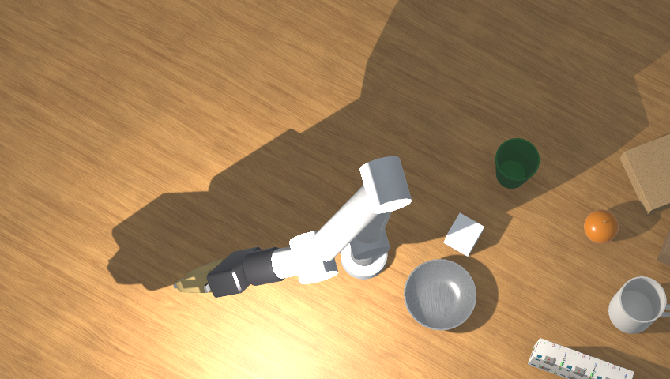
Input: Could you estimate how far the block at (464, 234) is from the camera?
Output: Approx. 3.07 metres.
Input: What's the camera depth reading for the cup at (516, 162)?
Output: Approx. 3.16 metres.
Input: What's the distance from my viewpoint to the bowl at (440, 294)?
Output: Approx. 3.09 metres.
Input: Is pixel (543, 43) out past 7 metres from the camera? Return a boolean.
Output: False
